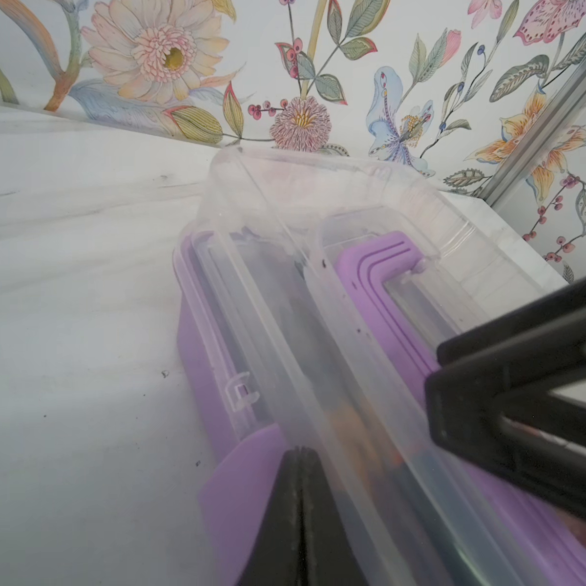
After going 2.9cm forward, am I still short of the purple handle at (373,261)?
Yep
Is the purple handle at (373,261) on the gripper's right or left side?
right
As viewed from the wrist camera, by how much is the purple handle at (373,261) above or below the gripper's line (cm)? Leave out the unit. Count down as positive.
-3.8
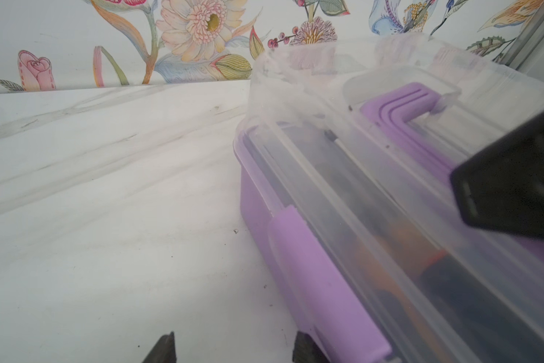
After going 10cm forward, am I still short of the purple handle at (394,108)?
Nope
Is the purple handle at (394,108) on the gripper's right or left side?
right
As viewed from the wrist camera, by how much is the purple handle at (394,108) above or below the gripper's line (cm)? Leave out the unit. Use signs: + is down.
-7.5
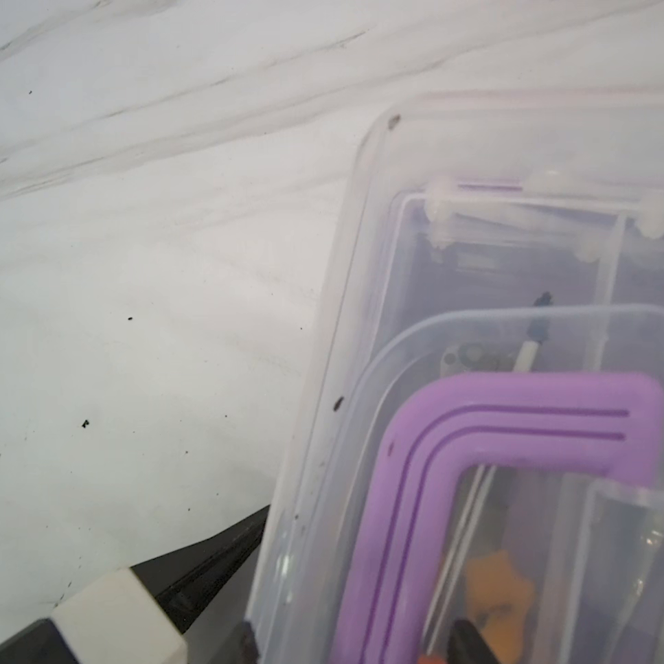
After going 3cm forward, am I still short of the purple handle at (562,421)?
Nope
Is the purple handle at (562,421) on the gripper's right or left side?
right
As viewed from the wrist camera, by how much is the purple handle at (562,421) above or below the gripper's line (cm)? Leave out the unit. Count down as positive.
-4.1
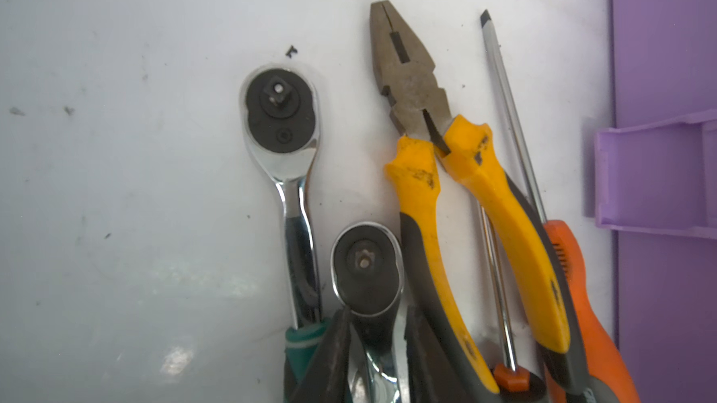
After going 8.3cm forward, am I still short of the yellow pliers at (436,132)?
Nope
Is the yellow pliers at (436,132) on the gripper's right or left side?
right
As viewed from the wrist camera, by how much is the orange screwdriver at (610,400) above or below the gripper's line (cm)? Leave out the unit. Positive means down.
3.1
